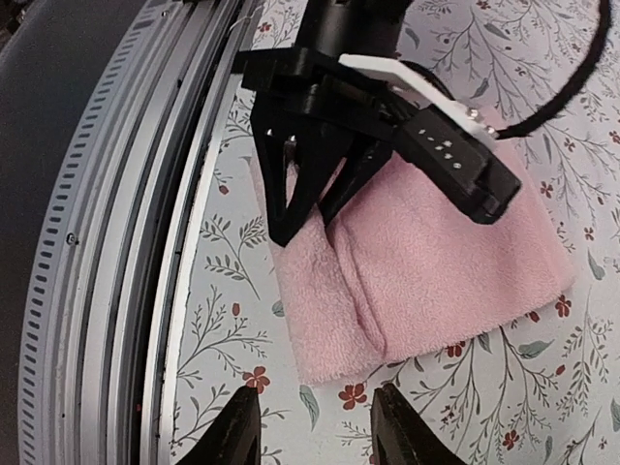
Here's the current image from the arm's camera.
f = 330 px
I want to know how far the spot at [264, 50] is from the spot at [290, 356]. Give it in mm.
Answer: about 177 mm
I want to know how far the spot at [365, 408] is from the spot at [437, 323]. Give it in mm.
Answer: about 71 mm
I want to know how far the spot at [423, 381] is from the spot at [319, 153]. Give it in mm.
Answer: about 155 mm
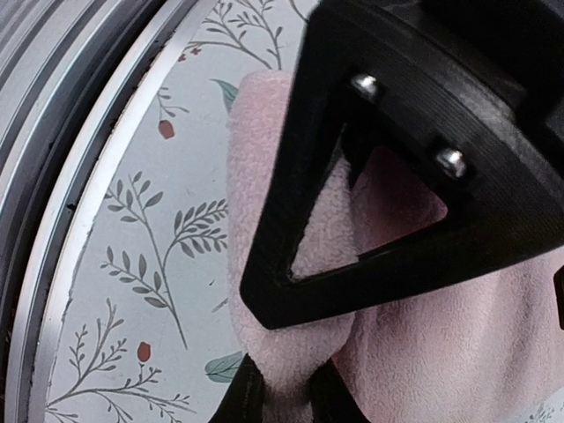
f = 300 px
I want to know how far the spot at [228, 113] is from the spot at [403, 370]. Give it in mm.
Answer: about 126 mm
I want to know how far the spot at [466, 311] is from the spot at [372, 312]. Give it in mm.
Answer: about 47 mm
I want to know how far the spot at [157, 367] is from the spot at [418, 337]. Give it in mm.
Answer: about 104 mm
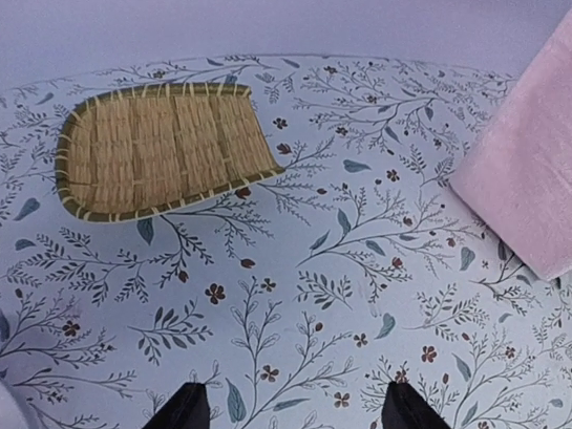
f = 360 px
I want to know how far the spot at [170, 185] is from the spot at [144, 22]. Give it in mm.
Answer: about 228 mm
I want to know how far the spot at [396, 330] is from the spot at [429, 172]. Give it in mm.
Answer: about 206 mm
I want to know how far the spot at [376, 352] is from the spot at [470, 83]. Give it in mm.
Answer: about 517 mm
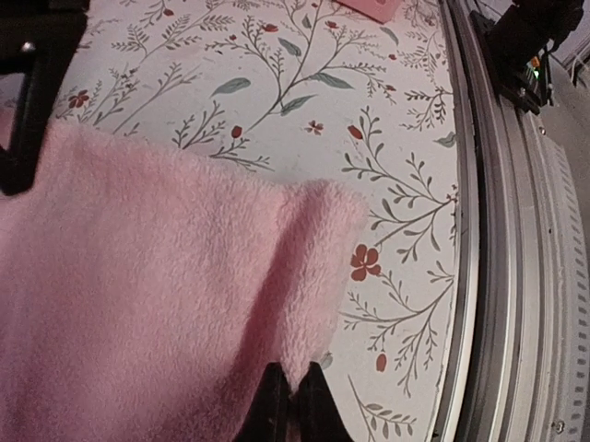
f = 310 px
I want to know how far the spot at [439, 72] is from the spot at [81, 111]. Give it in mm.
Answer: about 277 mm
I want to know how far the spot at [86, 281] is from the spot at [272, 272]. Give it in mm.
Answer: about 73 mm
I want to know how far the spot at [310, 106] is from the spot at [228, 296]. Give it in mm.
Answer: about 124 mm
